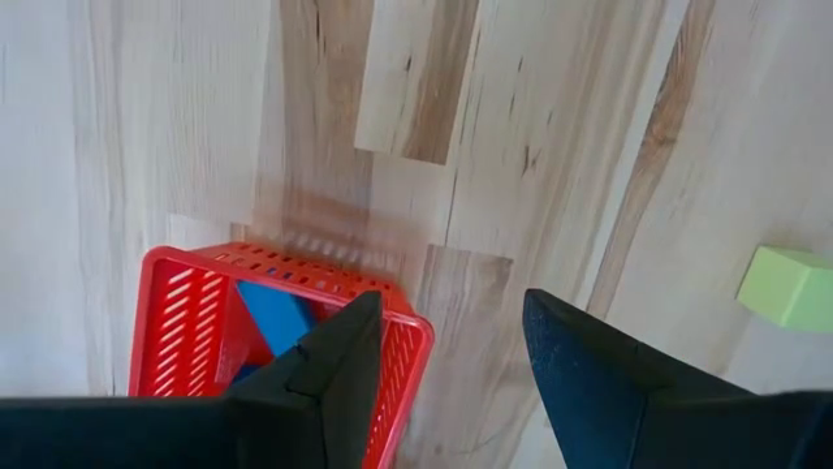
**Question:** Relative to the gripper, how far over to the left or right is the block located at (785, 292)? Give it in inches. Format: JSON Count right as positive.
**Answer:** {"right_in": 6.4}

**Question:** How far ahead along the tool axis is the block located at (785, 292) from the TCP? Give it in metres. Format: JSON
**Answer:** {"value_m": 0.080}

